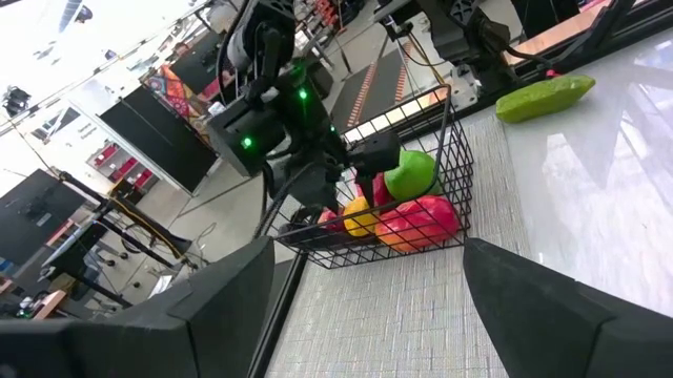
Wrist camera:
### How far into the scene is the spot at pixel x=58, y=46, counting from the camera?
161.6 inches.

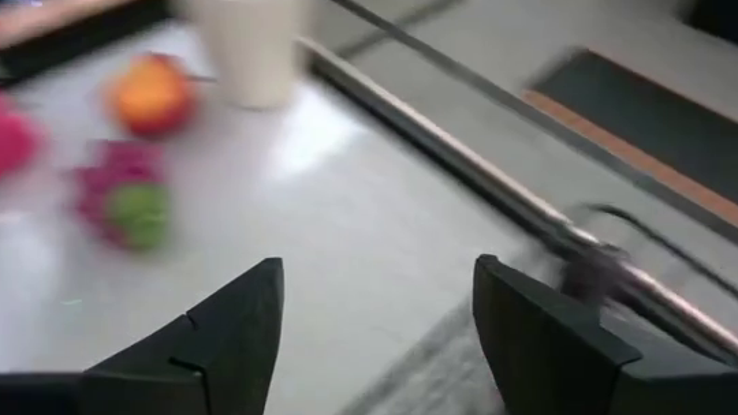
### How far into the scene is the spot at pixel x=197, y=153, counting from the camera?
17.1 inches.

